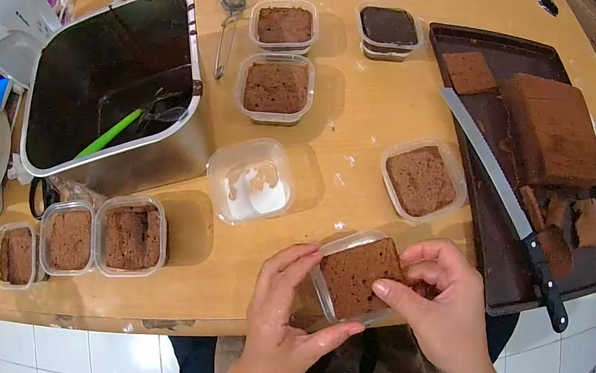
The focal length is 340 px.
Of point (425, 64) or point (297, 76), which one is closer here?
point (297, 76)

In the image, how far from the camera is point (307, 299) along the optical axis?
0.323 meters

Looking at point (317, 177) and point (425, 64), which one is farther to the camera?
point (425, 64)

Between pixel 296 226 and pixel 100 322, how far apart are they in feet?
0.810

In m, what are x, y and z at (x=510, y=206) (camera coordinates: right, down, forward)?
(0.233, 0.015, 0.321)

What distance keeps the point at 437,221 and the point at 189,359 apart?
427 millimetres

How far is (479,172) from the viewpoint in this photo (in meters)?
0.338

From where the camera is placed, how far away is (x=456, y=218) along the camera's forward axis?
0.341m

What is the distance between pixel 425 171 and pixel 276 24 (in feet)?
0.772

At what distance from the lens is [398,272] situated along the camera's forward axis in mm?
262

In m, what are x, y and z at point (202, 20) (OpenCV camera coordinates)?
(-0.136, -0.247, 0.445)

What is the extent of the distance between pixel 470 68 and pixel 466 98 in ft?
0.154

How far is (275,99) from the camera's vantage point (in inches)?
13.39

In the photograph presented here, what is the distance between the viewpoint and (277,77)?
34.7 cm

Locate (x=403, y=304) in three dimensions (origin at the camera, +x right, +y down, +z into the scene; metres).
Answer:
(0.081, 0.087, 0.238)

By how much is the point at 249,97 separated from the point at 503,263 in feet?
1.046

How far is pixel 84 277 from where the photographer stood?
1.091 feet

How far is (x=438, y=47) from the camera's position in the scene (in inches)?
15.34

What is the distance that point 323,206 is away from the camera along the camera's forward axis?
0.351 m

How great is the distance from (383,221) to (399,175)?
0.054 m
